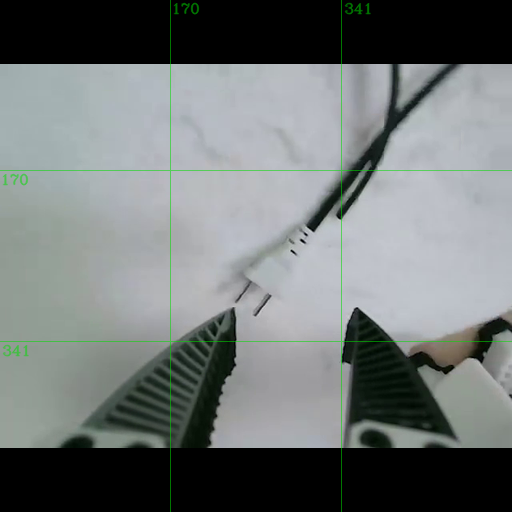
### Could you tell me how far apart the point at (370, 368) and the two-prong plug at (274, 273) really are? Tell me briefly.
roughly 4.2 in

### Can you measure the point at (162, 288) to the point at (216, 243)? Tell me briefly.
1.6 in or so.

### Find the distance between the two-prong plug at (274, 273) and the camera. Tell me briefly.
Depth: 7.8 in.

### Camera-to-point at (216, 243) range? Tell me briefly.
7.4 in or so.

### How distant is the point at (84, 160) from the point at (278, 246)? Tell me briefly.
Best guess: 4.0 in.

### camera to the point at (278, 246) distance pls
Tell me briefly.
7.6 in from the camera.

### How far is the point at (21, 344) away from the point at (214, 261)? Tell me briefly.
Looks like 4.7 in.

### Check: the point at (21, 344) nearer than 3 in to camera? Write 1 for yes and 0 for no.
0

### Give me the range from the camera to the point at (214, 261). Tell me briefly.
Looks like 7.6 in.

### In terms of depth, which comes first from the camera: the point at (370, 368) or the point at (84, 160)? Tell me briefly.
The point at (370, 368).

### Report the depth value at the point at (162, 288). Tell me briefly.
Depth: 7.7 in.

